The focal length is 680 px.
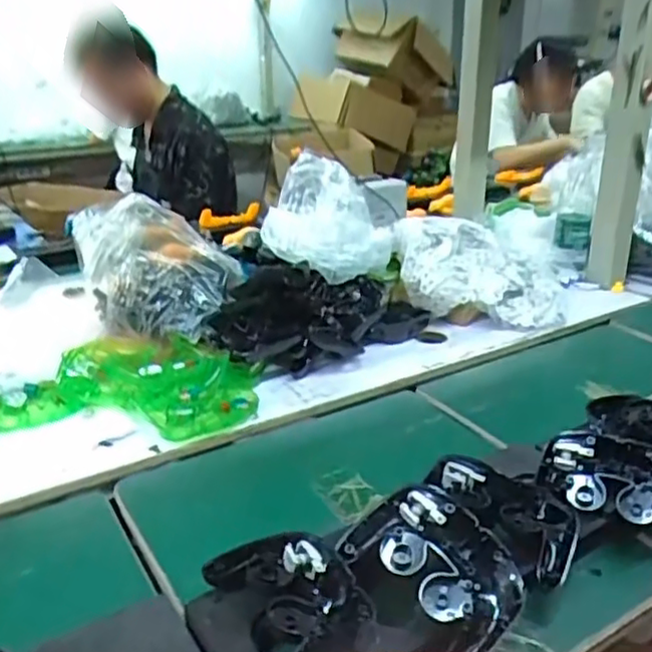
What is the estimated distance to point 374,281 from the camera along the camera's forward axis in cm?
107.7

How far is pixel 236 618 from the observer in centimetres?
49.6

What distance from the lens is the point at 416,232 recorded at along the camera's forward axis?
1149mm

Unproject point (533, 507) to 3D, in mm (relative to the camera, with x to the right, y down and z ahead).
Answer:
(186, 162, 605)

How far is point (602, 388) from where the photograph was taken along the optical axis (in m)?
0.924

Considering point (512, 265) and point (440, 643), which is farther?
point (512, 265)

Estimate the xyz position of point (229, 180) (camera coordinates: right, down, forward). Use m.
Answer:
(-0.260, -0.392, 1.814)

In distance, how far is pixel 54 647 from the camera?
0.475 metres

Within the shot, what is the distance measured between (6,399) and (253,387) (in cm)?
30.2

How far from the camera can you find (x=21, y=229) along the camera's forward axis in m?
1.861

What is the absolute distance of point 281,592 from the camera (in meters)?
0.478

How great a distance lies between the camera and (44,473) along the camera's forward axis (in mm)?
743

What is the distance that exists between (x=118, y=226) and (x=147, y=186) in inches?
37.96

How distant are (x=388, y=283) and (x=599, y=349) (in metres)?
0.346

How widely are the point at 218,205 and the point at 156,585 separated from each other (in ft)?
4.462

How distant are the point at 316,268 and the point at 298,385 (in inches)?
8.84

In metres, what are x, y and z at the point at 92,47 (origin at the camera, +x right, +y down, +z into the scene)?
(-0.585, -0.698, 1.693)

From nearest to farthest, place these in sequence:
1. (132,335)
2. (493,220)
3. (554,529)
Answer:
(554,529) < (132,335) < (493,220)

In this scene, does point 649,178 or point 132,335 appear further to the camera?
point 649,178

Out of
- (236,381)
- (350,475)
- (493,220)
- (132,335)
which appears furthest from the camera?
(493,220)

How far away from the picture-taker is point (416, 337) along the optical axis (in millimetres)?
1045

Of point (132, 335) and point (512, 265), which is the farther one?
point (512, 265)

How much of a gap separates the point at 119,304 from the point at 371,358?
0.376 meters
